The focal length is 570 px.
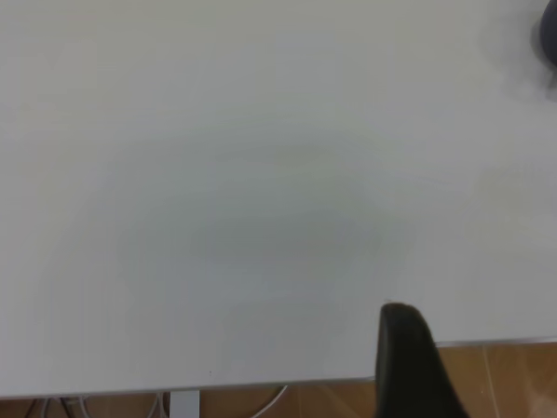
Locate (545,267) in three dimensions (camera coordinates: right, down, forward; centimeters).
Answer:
(22.3, 4.9, 48.0)

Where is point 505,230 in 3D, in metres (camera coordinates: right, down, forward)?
(0.196, 0.019, 0.496)

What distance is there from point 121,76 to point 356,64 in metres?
0.235

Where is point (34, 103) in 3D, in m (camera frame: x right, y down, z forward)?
(-0.235, -0.102, 0.559)

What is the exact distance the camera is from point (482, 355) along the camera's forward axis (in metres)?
1.569

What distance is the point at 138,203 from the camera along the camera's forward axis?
51.0cm

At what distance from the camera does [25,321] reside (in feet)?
1.515

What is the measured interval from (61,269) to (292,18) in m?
0.344

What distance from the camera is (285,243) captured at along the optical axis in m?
0.492

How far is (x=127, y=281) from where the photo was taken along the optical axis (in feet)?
1.562

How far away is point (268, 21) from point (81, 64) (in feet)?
0.645

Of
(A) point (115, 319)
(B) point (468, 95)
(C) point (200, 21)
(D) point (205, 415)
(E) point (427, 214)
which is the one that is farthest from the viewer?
(D) point (205, 415)

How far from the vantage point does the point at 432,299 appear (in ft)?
1.537

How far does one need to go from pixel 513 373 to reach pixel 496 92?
120.7cm

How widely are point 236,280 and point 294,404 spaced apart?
108.2cm

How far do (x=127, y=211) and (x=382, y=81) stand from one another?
27.8cm

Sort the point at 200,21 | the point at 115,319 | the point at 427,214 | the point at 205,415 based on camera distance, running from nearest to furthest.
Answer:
the point at 115,319, the point at 427,214, the point at 200,21, the point at 205,415

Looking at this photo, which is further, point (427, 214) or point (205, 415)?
point (205, 415)

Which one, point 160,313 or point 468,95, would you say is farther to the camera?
point 468,95

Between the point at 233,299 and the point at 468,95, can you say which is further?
the point at 468,95

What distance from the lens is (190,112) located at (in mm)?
554

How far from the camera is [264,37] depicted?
597 mm

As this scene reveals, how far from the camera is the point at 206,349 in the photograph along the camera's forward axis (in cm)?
45.1
